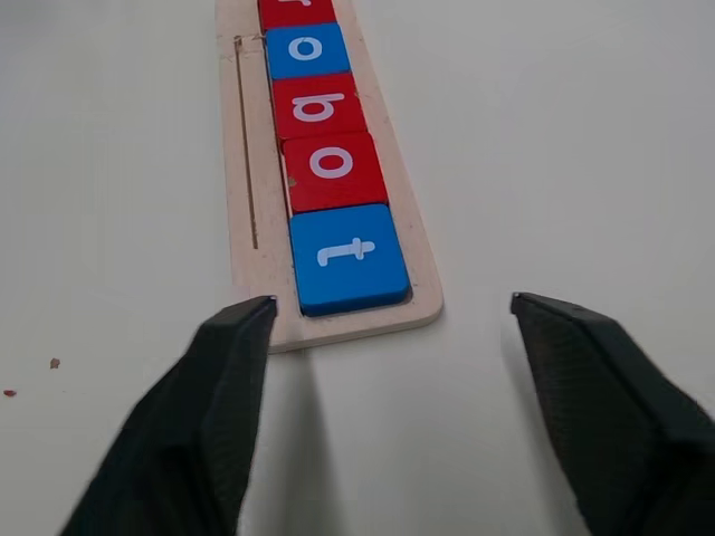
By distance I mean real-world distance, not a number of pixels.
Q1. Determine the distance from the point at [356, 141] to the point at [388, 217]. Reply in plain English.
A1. Approximately 32 mm.

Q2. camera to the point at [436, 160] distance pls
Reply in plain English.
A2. Roughly 160 mm from the viewpoint.

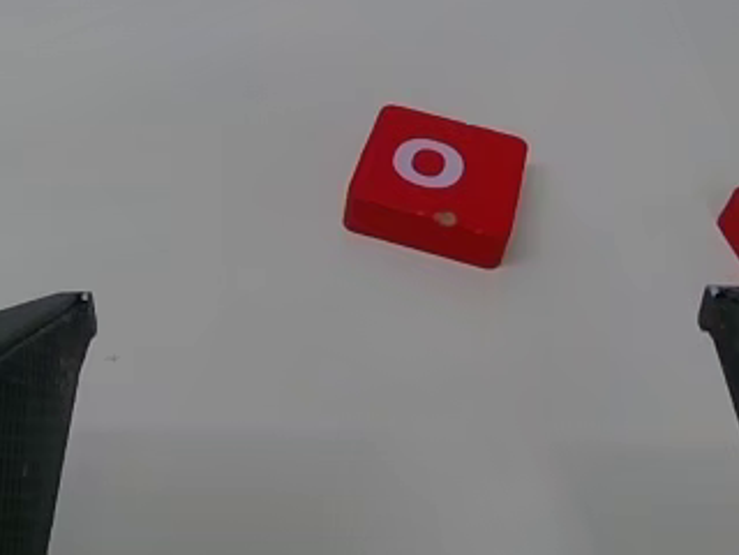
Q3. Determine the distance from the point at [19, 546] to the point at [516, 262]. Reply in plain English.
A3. Approximately 141 mm.

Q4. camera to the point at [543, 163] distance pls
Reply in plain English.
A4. Roughly 224 mm from the viewpoint.

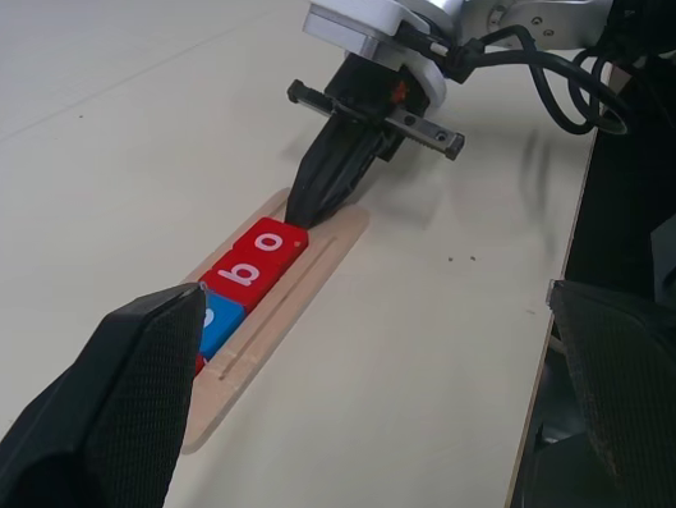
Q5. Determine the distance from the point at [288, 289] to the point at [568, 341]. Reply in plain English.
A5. Approximately 183 mm.

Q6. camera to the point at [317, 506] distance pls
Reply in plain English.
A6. Roughly 187 mm from the viewpoint.

